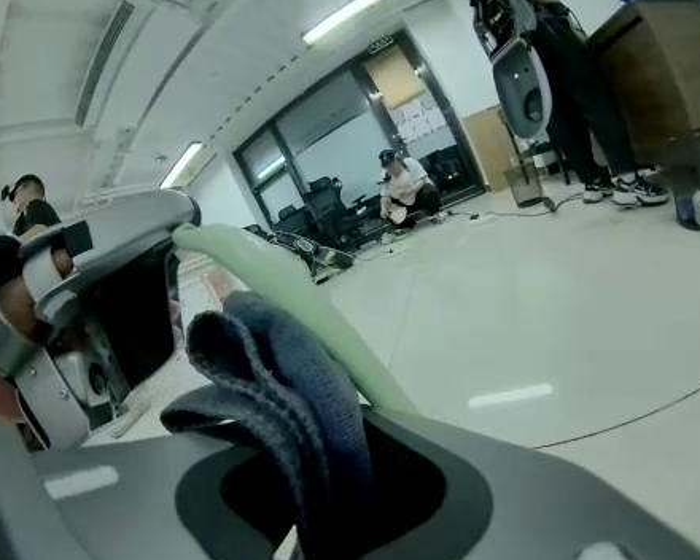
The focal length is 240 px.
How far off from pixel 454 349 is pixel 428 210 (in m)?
2.256

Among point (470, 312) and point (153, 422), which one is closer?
point (470, 312)

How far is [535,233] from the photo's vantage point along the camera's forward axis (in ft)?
3.000

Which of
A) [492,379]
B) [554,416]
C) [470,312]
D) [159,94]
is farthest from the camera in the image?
[159,94]

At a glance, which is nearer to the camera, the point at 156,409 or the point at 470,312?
the point at 470,312

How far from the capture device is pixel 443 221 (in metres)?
2.250

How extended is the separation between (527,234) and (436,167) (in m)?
2.579

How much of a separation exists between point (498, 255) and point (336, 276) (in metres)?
1.474

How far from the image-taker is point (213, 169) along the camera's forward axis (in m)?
4.010

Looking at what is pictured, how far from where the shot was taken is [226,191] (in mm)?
4077

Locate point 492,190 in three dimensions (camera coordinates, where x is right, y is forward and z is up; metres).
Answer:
(1.752, 2.653, 1.116)

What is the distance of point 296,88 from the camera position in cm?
322.1

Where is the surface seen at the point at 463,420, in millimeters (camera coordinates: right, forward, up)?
(186, 335, -226)

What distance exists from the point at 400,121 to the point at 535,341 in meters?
3.519

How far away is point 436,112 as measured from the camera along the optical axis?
9.192ft

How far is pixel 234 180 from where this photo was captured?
12.917 ft

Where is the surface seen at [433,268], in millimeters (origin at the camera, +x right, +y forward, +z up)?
(400, 1123, 59)

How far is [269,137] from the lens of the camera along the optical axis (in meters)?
3.776

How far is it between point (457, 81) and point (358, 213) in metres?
2.077

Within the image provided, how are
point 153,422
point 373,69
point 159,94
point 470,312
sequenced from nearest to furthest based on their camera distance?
point 470,312
point 153,422
point 159,94
point 373,69

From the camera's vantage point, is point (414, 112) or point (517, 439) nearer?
point (517, 439)

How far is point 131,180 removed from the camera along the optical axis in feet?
10.236

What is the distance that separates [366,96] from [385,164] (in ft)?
5.378
